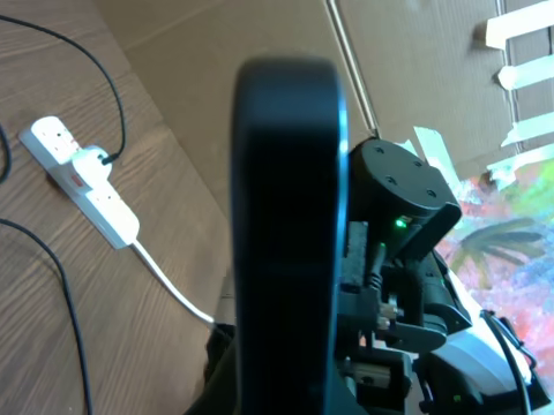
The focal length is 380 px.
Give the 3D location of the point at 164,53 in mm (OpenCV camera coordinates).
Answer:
(-240, -330, 803)

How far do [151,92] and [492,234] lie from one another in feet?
3.09

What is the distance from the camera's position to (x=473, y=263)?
1052 millimetres

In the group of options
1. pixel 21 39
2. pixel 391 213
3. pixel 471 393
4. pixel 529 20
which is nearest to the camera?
pixel 391 213

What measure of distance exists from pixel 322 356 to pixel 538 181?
3.554ft

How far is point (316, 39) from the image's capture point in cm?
77.2

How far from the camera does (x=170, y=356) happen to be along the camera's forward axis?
599 millimetres

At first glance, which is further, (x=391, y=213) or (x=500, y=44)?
(x=500, y=44)

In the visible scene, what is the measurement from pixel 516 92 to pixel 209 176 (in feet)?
2.41

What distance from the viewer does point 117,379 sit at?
48.6 centimetres

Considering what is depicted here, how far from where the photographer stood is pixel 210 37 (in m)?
0.78

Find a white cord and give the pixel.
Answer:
(172, 287)

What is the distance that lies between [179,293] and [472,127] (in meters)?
0.74

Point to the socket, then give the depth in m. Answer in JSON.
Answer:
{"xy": [85, 183], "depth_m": 0.493}

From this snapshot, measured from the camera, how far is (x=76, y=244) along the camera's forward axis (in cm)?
50.3

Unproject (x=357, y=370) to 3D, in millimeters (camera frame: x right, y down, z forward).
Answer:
(39, 79, 179)

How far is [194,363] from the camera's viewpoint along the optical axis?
651mm

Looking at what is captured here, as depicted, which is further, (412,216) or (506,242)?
(506,242)

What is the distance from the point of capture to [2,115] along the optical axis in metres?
0.46
